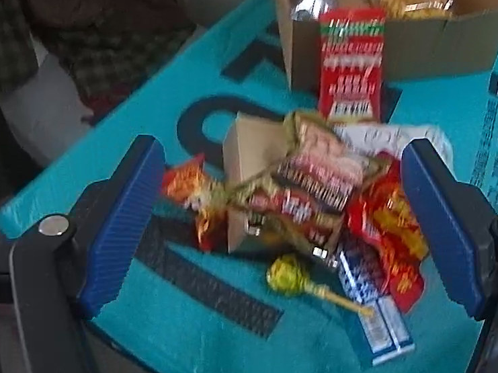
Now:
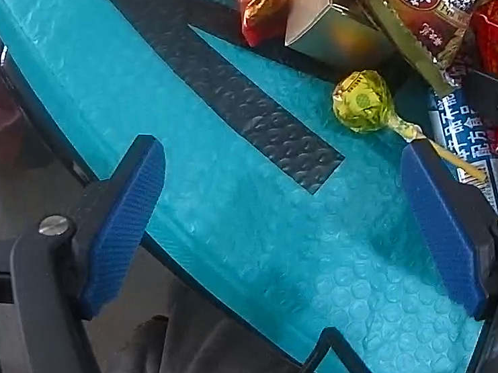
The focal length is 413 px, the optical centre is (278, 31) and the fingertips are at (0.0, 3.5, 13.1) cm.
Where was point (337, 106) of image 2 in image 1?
[270, 283]
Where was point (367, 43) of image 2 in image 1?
[280, 242]
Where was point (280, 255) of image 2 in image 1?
out of view
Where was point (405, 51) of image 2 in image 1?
[301, 250]
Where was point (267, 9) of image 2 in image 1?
[212, 226]
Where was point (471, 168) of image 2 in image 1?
[364, 309]
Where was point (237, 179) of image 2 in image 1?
[216, 337]
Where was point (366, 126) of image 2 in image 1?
[292, 292]
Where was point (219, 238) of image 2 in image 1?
out of view
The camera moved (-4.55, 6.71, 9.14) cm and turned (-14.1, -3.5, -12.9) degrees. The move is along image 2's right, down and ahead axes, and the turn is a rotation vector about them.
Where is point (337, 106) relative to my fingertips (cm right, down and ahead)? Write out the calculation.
Match in image 1: (270, 283)
Lens distortion: too large to triangulate
Estimated depth: about 17.8 cm
Right of the camera = (x - centre x) * depth / focal length = (337 - 278) * 17.8 / 413 = 2.5 cm
Down from the camera = (y - centre y) * depth / focal length = (106 - 31) * 17.8 / 413 = 3.2 cm
From the fingertips = (right, down, depth) - fingertips = (2.5, 3.2, 17.8) - (0.0, 3.5, 13.1) = (2.5, -0.3, 4.7) cm
If I closed now, would that point be between the fingertips? no
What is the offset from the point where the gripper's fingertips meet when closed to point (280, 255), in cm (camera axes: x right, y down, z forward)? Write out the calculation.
Match in image 1: out of view, so can't triangulate
Estimated depth: about 14.4 cm
Right of the camera: about 0.1 cm
Down from the camera: about 8.7 cm
From the fingertips = (right, down, depth) - fingertips = (0.1, 8.7, 14.4) - (0.0, 3.5, 13.1) = (0.1, 5.2, 1.3) cm
If I closed now, would that point be between the fingertips? no
